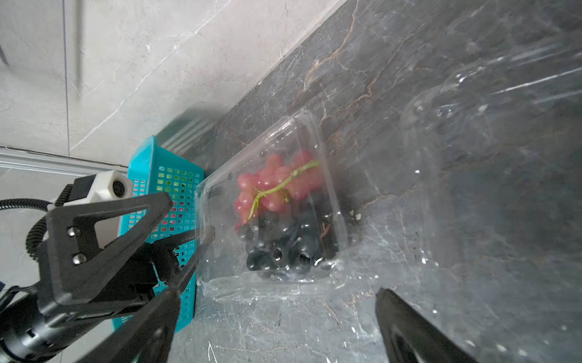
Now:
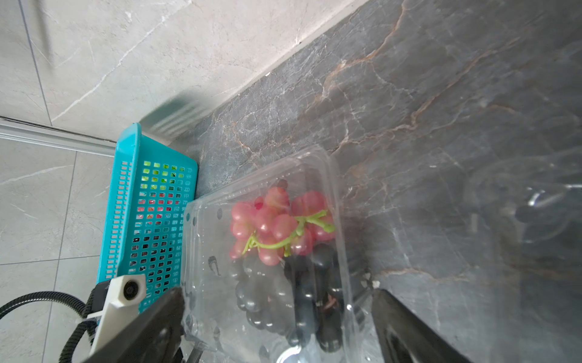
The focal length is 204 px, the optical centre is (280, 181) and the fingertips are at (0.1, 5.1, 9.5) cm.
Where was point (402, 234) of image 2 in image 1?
[371, 172]
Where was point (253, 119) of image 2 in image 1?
[251, 120]
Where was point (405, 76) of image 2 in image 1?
[360, 62]
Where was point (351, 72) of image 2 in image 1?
[323, 67]
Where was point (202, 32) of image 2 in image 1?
[206, 55]
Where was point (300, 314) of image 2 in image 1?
[301, 242]
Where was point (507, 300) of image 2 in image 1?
[443, 194]
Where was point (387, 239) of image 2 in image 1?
[361, 180]
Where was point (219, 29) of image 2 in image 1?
[219, 51]
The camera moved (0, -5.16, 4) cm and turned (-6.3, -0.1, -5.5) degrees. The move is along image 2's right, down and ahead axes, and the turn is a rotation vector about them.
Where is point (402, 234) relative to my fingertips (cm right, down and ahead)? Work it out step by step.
In image 1: (371, 172)
Lens distortion: small
Corrected for the turn = (371, 172) rotated by (6.3, 0.1, 5.5) degrees = (374, 158)
Parallax in y = 158 - 234 = -76 px
Pixels from centre = 158 - 181 = -23 px
Depth = (focal length * move down - pixels from centre * move ahead) / parallax = (204 * (-5.16) - (-23) * 4) / (-76) = (-1052.64 - (-92)) / (-76) = -960.64 / (-76) = 12.6 cm
Right of the camera ≈ 7.6 cm
Down from the camera ≈ 3.0 cm
Offset = (right, down, depth) - fingertips = (7.6, 3.0, 12.6) - (0.1, 5.1, 9.5) = (7.5, -2.1, 3.1) cm
Between the fingers? no
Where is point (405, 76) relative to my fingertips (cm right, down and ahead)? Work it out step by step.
In image 1: (360, 62)
Lens distortion: small, but non-square pixels can throw off triangulation
Estimated depth ≈ 14.5 cm
Right of the camera ≈ 8.9 cm
Down from the camera ≈ -7.0 cm
Offset = (right, down, depth) - fingertips = (8.9, -7.0, 14.5) - (0.1, 5.1, 9.5) = (8.8, -12.1, 5.0) cm
Between the fingers? no
